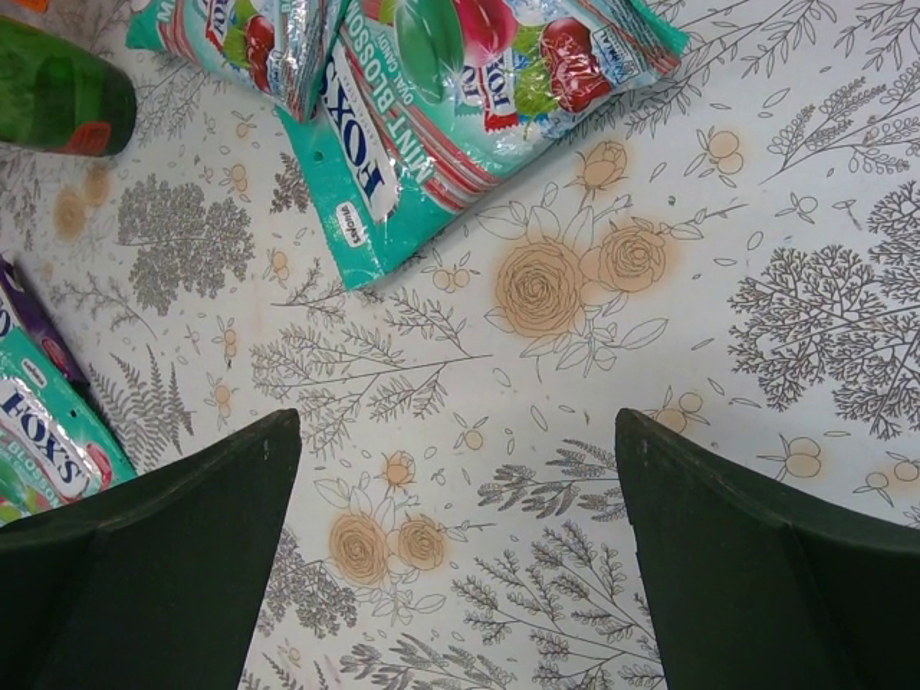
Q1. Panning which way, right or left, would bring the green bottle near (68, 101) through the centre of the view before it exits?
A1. left

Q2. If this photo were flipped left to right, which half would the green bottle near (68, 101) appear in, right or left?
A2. right

